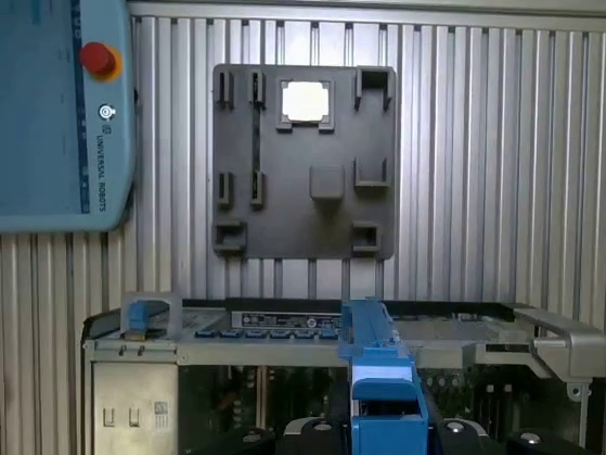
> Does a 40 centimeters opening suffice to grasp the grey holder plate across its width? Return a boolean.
True
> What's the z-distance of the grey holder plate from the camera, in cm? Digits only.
48.1
